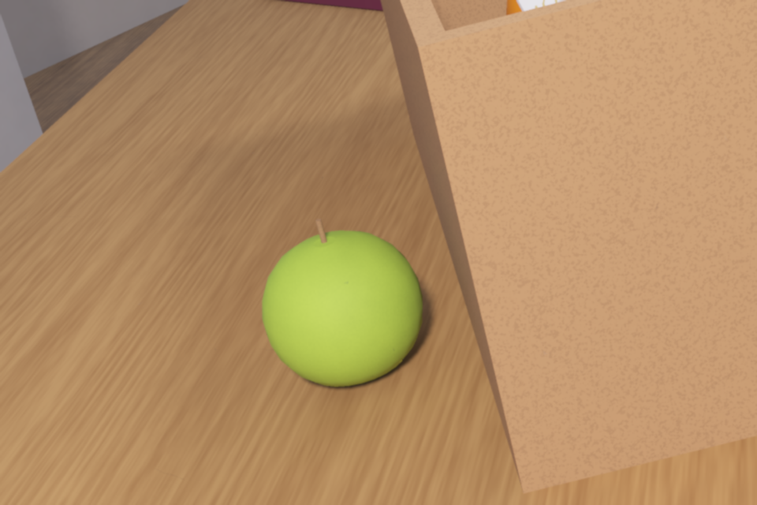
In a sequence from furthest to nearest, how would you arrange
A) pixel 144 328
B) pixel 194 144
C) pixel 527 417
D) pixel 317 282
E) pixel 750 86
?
1. pixel 194 144
2. pixel 144 328
3. pixel 317 282
4. pixel 527 417
5. pixel 750 86

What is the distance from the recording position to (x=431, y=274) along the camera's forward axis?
2.344 feet

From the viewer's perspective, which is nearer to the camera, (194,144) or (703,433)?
(703,433)

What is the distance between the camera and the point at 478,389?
605 millimetres

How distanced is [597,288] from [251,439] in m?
0.181

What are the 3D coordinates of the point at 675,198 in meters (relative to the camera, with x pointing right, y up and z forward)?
(0.098, 0.018, 0.490)

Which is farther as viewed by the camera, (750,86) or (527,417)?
(527,417)

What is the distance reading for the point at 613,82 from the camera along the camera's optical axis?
0.473m

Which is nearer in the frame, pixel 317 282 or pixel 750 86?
pixel 750 86

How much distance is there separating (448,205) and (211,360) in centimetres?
17.7

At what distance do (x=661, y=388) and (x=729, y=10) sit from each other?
0.442 feet

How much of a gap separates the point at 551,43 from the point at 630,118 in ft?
0.121

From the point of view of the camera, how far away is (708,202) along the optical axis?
492mm

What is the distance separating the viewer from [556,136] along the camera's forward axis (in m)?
0.478

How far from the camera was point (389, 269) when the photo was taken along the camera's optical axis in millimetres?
609

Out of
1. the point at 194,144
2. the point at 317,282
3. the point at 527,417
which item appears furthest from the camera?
the point at 194,144

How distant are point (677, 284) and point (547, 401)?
0.061 m

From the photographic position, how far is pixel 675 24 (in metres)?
0.467

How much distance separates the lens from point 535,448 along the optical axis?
0.524 metres

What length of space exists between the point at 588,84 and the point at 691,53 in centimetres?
3.4

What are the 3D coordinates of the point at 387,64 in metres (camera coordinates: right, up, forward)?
(0.006, 0.132, 1.042)

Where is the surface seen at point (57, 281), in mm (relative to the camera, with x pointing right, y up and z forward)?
(-178, -16, 821)

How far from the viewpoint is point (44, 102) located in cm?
385.7
